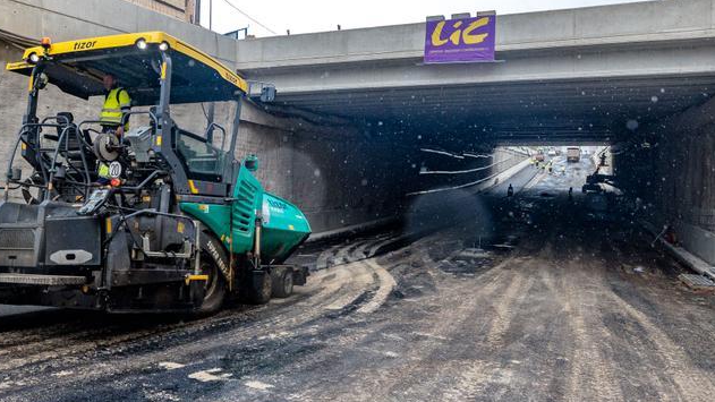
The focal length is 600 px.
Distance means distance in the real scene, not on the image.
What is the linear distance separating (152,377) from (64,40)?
869 cm

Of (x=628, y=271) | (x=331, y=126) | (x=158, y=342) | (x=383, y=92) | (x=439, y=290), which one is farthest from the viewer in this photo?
(x=331, y=126)

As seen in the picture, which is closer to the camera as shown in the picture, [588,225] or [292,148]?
[292,148]

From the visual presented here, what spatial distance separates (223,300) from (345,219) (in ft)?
46.6

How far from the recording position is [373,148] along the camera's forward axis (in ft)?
82.0

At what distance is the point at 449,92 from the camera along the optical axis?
16.4 metres

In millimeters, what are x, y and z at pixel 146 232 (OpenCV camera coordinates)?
(-2079, 312, 5704)

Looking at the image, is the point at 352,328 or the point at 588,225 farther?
the point at 588,225

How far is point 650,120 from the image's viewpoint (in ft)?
74.0

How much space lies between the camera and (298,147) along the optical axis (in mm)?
18760

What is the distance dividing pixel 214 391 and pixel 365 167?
65.8ft

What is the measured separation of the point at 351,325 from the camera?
22.9ft

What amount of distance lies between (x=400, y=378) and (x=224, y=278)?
298 cm

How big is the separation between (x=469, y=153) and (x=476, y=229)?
2399 centimetres

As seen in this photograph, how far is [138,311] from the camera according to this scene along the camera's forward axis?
561cm

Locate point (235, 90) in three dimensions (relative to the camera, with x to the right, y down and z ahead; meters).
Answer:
(-1.62, -1.47, 7.75)

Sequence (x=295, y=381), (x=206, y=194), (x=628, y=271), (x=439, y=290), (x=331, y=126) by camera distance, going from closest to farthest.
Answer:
(x=295, y=381) → (x=206, y=194) → (x=439, y=290) → (x=628, y=271) → (x=331, y=126)

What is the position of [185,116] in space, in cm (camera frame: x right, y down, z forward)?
(-237, -117, 802)

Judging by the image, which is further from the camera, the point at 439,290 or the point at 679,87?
the point at 679,87

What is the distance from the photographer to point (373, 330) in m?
6.78

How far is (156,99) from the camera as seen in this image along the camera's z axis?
7.15 m

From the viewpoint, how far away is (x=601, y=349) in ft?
21.1

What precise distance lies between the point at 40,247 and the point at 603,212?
96.8 feet
